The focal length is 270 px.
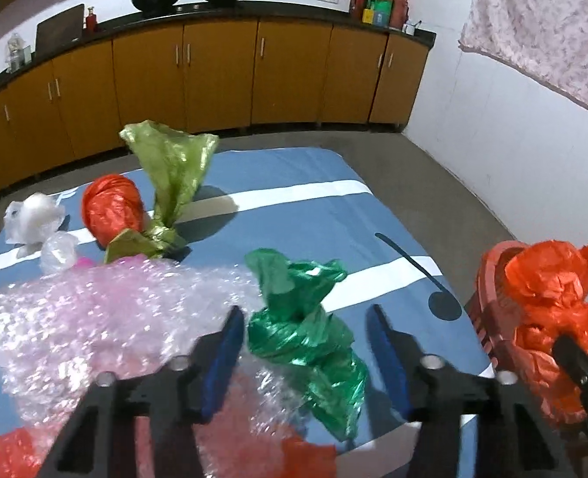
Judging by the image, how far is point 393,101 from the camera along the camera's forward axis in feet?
5.255

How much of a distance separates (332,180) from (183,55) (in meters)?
1.272

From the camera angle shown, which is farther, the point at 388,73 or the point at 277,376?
the point at 388,73

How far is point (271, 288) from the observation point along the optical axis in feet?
0.347

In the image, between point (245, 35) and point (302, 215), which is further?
point (245, 35)

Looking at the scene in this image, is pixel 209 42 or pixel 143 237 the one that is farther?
pixel 209 42

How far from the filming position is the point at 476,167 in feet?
4.264

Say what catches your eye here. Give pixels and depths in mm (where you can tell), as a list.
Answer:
- olive-green bag (169, 179): 214 mm
- white bag (33, 214)
- crumpled dark green bag (303, 340): 111 mm
- red bag (110, 210): 191 mm
- basket (491, 292): 224 mm
- blue striped table (308, 197): 301 mm

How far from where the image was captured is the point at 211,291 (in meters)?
0.138

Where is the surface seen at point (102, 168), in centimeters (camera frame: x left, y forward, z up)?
(110.2, 120.9, 41.1)

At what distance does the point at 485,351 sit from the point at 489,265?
0.387 ft

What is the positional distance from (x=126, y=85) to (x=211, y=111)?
0.523 meters

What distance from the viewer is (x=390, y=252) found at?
25.0 centimetres

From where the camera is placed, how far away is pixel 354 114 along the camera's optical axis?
1.623 meters

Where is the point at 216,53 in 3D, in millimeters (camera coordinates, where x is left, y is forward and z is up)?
(410, 1091, 953)

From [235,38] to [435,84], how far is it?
1.299 metres

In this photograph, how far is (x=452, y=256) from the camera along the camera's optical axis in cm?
97.4

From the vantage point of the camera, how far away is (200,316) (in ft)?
0.406
